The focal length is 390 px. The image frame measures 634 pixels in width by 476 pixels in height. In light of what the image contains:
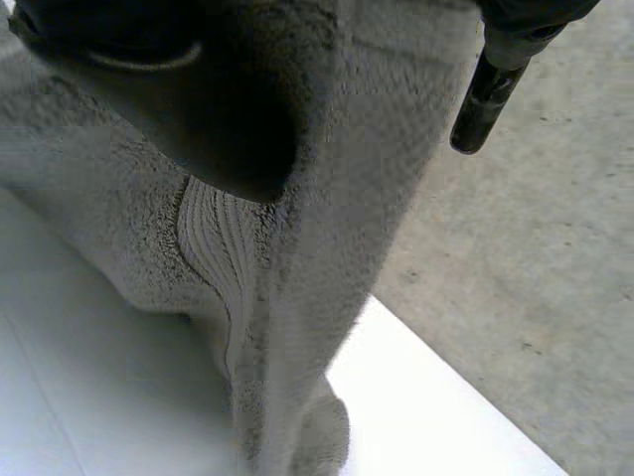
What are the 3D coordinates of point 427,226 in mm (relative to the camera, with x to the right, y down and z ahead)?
(189, -20, 670)

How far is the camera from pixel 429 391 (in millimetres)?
543

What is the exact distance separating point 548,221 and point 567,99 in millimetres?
177

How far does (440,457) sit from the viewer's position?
0.436 meters

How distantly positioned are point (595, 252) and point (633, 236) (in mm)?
48

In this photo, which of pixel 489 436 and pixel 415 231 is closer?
pixel 489 436

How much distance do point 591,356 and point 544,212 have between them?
0.214 m

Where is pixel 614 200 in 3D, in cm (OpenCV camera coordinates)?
(41.0, -5.2, 53.8)

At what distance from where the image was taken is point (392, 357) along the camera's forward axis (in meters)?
0.563

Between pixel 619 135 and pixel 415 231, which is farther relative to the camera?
pixel 415 231

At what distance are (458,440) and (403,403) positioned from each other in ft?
0.271

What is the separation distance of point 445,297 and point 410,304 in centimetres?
6.2

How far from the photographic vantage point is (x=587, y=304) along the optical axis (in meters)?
0.555

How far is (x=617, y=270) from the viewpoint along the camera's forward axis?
21.13 inches

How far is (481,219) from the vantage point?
62.6 cm

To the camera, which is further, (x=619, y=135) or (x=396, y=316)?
(x=396, y=316)

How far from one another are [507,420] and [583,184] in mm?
370

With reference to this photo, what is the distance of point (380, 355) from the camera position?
55.0 cm

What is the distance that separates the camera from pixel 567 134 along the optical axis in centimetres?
56.5

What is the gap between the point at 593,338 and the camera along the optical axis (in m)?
0.552

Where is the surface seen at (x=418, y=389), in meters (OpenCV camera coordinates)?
(0.138, 0.205, 0.532)
